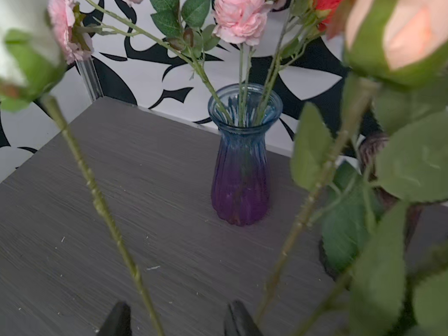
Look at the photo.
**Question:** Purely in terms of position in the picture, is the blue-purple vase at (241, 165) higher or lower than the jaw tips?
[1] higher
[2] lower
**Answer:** 1

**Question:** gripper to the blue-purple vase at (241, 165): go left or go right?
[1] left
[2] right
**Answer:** 2

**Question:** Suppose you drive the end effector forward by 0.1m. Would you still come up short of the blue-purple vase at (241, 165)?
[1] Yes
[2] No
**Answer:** 1

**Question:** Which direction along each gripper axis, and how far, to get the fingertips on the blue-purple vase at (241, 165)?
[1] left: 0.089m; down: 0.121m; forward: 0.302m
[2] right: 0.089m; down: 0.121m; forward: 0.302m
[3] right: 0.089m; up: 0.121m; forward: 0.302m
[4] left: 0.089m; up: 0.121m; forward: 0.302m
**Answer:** 2

